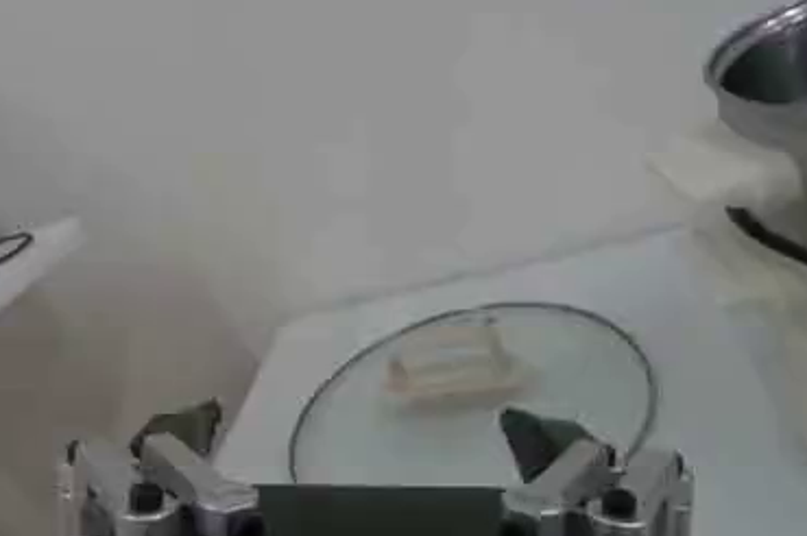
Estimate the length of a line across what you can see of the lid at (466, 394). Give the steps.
True span ≈ 28.4 cm
Endpoints: (319, 394), (653, 394)
Apparent span = 653 − 319 = 334 px
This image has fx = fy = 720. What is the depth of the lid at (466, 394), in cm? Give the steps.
Depth = focal length × true span ÷ apparent span = 720 × 28.4 ÷ 334 = 61.2 cm
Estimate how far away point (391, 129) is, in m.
0.733
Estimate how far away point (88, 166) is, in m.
0.835
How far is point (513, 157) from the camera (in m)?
0.714
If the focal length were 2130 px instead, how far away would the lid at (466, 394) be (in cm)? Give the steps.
Depth = focal length × true span ÷ apparent span = 2130 × 28.4 ÷ 334 = 181.1 cm
